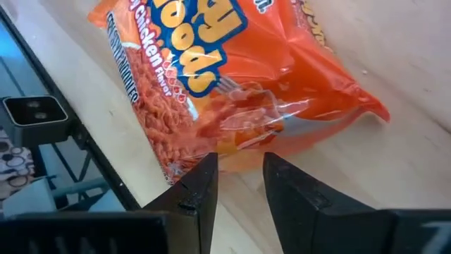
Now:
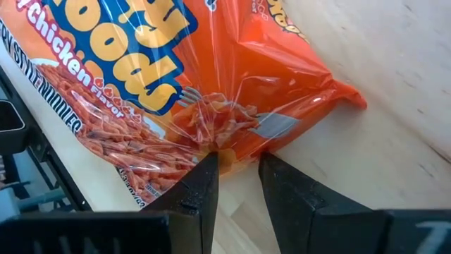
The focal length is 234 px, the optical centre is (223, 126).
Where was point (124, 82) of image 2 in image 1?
[183, 66]
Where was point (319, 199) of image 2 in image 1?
on the gripper
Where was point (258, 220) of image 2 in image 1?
hidden
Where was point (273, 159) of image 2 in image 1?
on the gripper
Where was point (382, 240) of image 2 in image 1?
on the gripper
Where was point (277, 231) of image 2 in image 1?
on the gripper
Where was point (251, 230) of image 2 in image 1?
hidden
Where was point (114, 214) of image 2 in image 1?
on the gripper
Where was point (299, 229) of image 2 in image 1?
on the gripper
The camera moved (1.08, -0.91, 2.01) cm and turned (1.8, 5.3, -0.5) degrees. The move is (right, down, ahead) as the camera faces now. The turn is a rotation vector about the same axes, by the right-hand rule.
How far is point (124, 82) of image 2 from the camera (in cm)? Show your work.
In image 1: (183, 66)
Lens distortion: small
Corrected for the turn = (183, 66) rotated by (-1.8, -5.3, 0.5) degrees = (161, 72)
Disparity in x = 161 - 124 = 37 px
Pixels from centre = 161 - 223 = -62 px
Depth = (focal length * move right - pixels from centre * move ahead) / disparity = (234 * 1.08 - (-62) * 2.01) / 37 = (252.72 - (-124.62)) / 37 = 377.34 / 37 = 10.2 cm
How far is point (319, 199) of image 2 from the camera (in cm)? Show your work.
In image 1: it moves with the camera, so can't triangulate
Depth by eye: about 6.5 cm
